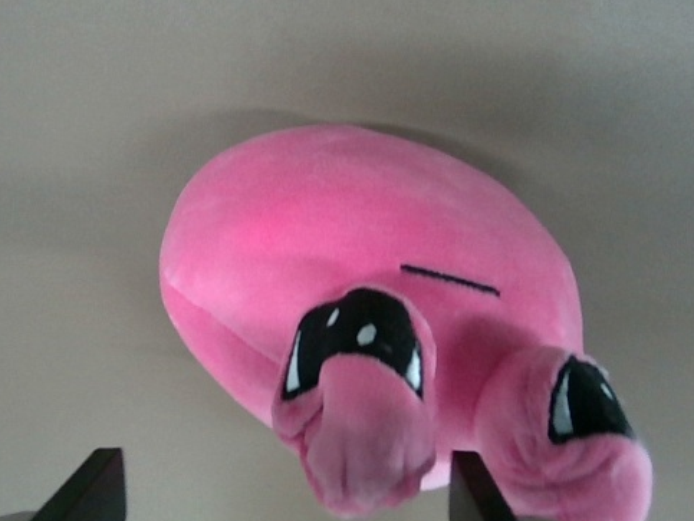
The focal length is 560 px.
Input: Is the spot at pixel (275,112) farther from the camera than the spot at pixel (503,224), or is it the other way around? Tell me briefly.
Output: Looks like the spot at pixel (275,112).
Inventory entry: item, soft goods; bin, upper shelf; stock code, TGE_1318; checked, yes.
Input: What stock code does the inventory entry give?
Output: The stock code given is TGE_1318.
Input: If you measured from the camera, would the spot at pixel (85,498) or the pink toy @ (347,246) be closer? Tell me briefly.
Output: That's the spot at pixel (85,498).
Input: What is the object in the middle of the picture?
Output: A pink plush toy
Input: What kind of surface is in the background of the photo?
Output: It is a plain, smooth, greyish-beige surface.
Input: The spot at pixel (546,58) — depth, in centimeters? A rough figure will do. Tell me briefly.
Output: Depth: 28 cm.
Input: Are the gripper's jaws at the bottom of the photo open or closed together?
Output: Open, with a gap between them
